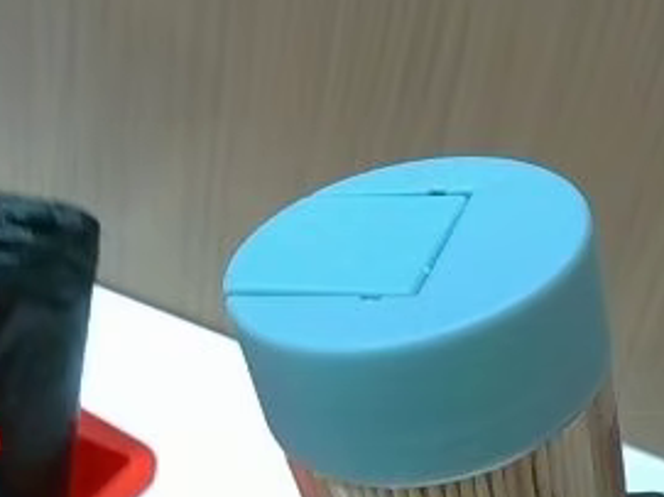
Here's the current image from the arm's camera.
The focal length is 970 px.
depth separation the spot at pixel [15, 287] to the spot at pixel [226, 175] (millimeters): 205
the spot at pixel [603, 429] z distance from camera (millimeters): 120
farther of the spot at pixel [456, 446] and the spot at pixel [62, 429]: spot at pixel [62, 429]
distance between the spot at pixel [226, 175] and the spot at pixel [603, 429] (millimeters): 418
range to the spot at pixel [422, 214] (millimeters): 124
the spot at pixel [302, 434] depth estimate (millimeters): 113
point-to-point distance the spot at pixel [15, 287]–the spot at pixel [302, 434] (millimeters): 226
